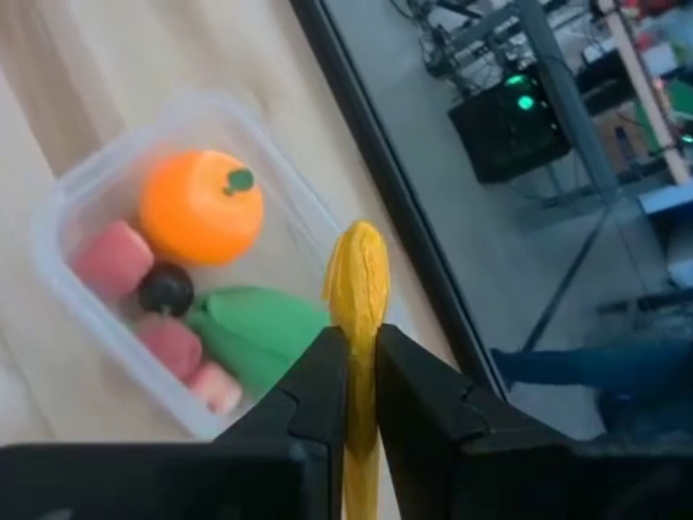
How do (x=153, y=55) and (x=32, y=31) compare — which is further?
(x=153, y=55)

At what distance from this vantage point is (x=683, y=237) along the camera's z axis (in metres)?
4.177

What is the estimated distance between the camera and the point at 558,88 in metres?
2.403

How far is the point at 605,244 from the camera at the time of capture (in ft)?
12.738

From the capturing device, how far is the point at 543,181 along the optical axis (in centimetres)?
311.5

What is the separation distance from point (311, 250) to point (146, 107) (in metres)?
0.124

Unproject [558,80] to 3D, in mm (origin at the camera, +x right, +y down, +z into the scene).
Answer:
(1044, -891, 2404)

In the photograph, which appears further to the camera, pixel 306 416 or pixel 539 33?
pixel 539 33

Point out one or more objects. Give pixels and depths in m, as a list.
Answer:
- tupperware [175,260]: 0.197 m

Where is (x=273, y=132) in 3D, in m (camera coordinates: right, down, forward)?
(-0.048, -0.083, 0.304)

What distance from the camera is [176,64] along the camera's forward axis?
261 mm

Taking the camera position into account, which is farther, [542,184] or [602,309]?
[602,309]

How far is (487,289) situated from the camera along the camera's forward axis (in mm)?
2296

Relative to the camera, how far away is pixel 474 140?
8.408 feet

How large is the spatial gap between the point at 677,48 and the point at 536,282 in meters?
1.492

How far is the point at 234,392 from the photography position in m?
0.198

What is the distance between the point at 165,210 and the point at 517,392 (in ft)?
7.584

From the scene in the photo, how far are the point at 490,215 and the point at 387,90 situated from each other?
0.875 meters
